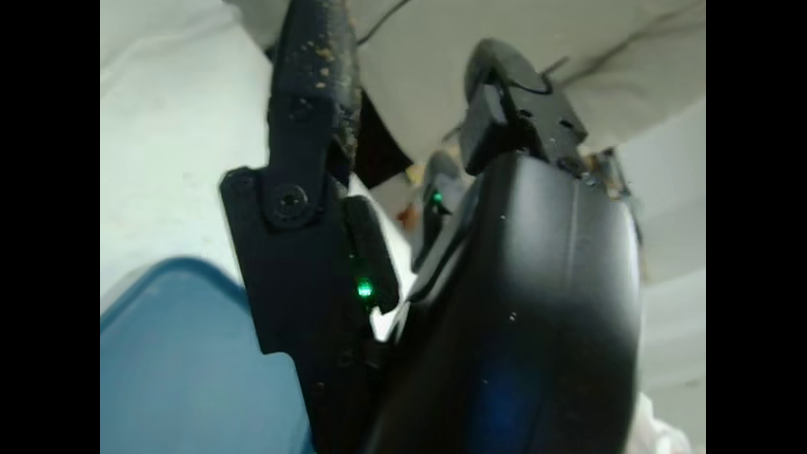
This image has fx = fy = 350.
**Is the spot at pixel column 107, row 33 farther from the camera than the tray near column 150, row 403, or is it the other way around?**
Out of the spot at pixel column 107, row 33 and the tray near column 150, row 403, the one further from the camera is the spot at pixel column 107, row 33.

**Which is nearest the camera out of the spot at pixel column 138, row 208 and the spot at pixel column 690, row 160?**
Comparing the spot at pixel column 138, row 208 with the spot at pixel column 690, row 160, the nearer to the camera is the spot at pixel column 138, row 208.

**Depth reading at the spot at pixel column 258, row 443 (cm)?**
The distance between the camera and the spot at pixel column 258, row 443 comes out to 22.0 cm.

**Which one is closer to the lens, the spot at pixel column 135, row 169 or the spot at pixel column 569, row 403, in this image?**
Out of the spot at pixel column 135, row 169 and the spot at pixel column 569, row 403, closest to the camera is the spot at pixel column 569, row 403.

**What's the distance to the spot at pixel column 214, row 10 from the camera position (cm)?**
The z-distance from the camera to the spot at pixel column 214, row 10 is 39.3 cm.

